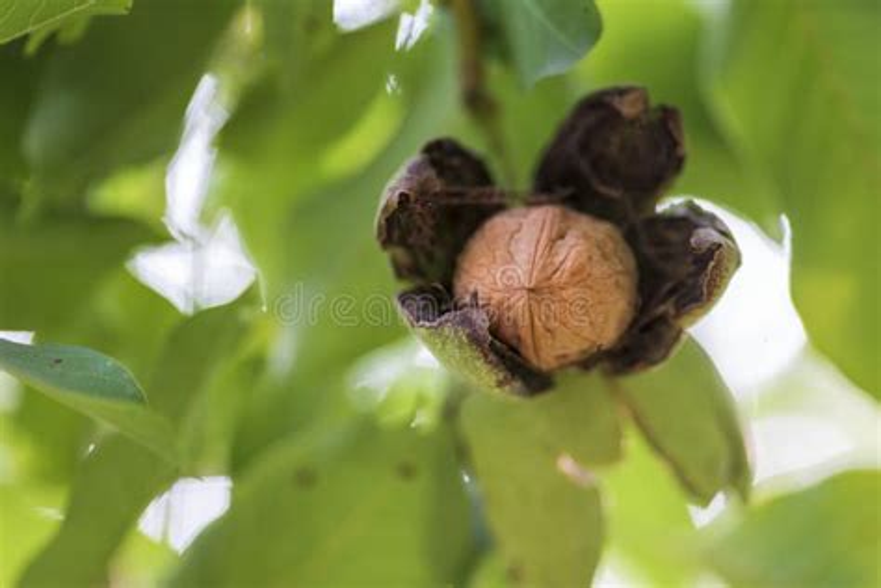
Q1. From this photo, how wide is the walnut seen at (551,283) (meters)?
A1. 0.034 meters

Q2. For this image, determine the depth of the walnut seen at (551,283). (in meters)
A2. 0.415 meters

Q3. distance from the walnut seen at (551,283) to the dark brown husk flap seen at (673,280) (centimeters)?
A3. 2.7 centimeters

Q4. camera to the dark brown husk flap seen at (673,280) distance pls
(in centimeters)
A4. 42.7 centimeters

